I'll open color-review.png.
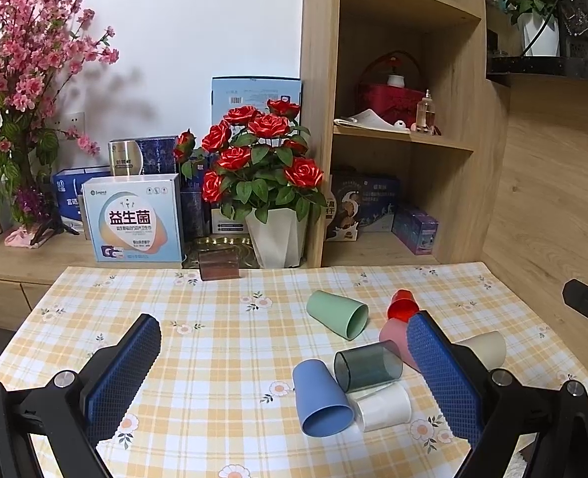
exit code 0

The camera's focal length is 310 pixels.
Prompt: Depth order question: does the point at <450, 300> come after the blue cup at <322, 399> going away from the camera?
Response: yes

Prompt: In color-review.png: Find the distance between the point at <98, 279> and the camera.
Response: 0.643 m

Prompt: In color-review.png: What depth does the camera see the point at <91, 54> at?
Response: 0.615 m

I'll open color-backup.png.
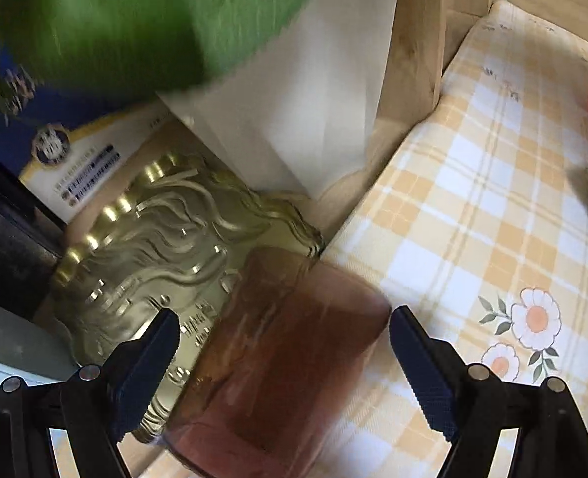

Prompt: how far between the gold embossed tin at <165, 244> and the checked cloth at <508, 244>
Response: 0.279 m

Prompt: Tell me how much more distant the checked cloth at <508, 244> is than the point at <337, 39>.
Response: 0.069 m

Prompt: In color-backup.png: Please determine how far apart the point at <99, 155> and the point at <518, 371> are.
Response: 0.412 m

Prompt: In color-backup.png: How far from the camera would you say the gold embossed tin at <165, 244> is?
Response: 0.261 m

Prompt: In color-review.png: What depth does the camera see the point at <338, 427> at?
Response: 0.361 m

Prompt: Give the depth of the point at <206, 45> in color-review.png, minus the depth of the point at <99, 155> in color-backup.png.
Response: 0.545 m

